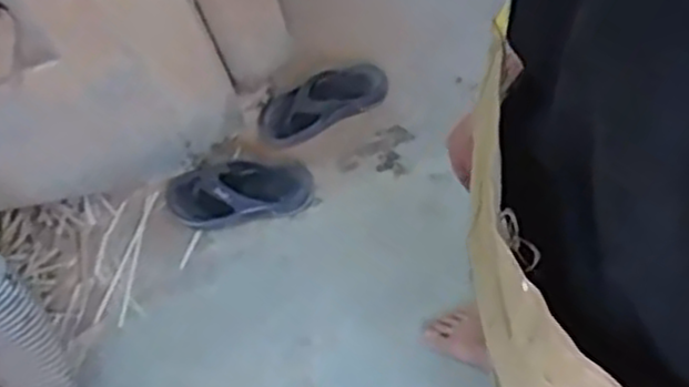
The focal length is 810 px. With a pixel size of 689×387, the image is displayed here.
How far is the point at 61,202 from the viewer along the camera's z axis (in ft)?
5.605

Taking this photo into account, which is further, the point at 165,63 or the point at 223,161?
the point at 223,161

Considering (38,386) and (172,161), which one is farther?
(172,161)

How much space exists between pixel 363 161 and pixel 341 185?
7.2cm

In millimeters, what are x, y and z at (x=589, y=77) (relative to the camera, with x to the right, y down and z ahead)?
(82, -39, 263)

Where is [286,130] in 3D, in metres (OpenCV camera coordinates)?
(-0.118, -0.133, 1.736)

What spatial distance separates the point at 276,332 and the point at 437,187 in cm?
43.5

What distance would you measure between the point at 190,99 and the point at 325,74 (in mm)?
313

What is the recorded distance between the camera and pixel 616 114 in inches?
9.83

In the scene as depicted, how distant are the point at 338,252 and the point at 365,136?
0.265 meters

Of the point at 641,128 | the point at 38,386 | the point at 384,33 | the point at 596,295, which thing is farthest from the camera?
the point at 384,33

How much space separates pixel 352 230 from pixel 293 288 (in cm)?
16.9

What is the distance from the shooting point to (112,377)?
1546mm

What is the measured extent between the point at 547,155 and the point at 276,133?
1451 mm

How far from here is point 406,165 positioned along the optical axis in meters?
1.703

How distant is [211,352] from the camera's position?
1.546 metres

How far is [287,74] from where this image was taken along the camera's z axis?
5.901ft

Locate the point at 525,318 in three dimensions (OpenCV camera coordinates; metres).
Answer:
(0.077, 0.053, 0.336)

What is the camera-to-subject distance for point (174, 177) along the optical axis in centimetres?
173.1

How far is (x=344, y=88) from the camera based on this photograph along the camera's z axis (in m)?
1.757

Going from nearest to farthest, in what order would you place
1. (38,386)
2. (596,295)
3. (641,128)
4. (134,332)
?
(641,128) → (596,295) → (38,386) → (134,332)

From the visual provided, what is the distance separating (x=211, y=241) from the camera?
166.6 centimetres
